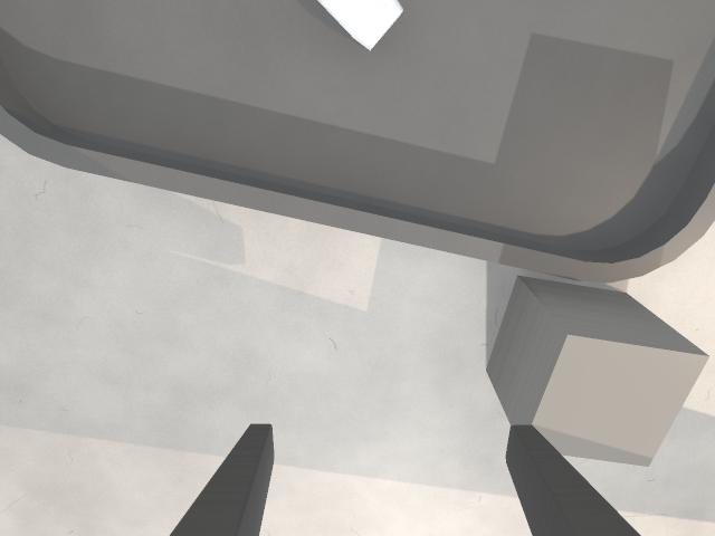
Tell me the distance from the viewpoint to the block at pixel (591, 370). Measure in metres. 0.138m
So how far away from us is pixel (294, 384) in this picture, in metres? 0.197m
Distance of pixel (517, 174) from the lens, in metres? 0.158m
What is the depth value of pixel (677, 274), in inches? 6.9in
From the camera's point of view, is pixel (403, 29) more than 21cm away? nope
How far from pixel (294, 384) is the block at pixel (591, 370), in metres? 0.119m
